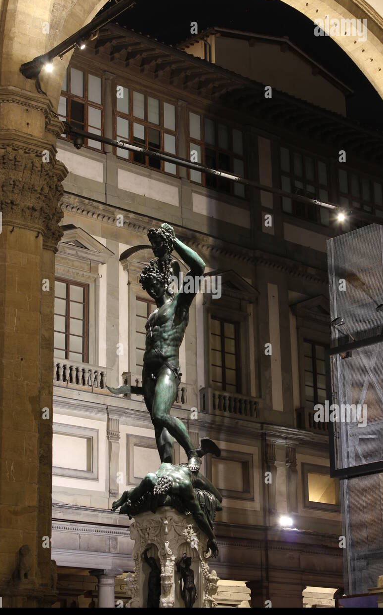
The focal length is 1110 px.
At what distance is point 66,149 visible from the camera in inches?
823

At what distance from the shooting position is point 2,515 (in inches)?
386

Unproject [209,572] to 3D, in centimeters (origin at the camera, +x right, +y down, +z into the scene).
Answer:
(14, 209, 873)

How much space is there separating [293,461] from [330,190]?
21.2ft

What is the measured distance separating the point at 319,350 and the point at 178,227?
4.42 meters

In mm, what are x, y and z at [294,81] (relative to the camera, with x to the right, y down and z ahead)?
(2399, -5278, 25920)

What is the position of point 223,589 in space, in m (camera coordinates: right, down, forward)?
(0.61, 5.40, 21.31)

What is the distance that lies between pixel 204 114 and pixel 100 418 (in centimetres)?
732

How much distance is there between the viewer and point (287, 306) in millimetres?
23932

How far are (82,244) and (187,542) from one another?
12.7m

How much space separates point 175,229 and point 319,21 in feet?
26.6

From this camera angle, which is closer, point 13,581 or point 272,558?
point 13,581

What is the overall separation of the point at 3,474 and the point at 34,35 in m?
4.33

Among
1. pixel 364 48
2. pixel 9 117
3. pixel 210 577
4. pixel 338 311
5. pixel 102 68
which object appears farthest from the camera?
pixel 102 68

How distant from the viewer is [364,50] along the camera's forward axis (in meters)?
14.8

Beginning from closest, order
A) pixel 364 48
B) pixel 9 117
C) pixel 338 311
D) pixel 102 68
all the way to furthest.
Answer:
pixel 9 117
pixel 364 48
pixel 338 311
pixel 102 68

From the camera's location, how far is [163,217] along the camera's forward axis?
22.3 meters

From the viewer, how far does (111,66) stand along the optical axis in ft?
72.2

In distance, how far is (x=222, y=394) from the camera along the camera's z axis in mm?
22044

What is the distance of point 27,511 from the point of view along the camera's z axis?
9932 millimetres

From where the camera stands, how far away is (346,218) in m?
12.1

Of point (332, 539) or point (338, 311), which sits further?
point (332, 539)

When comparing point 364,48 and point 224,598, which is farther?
point 224,598
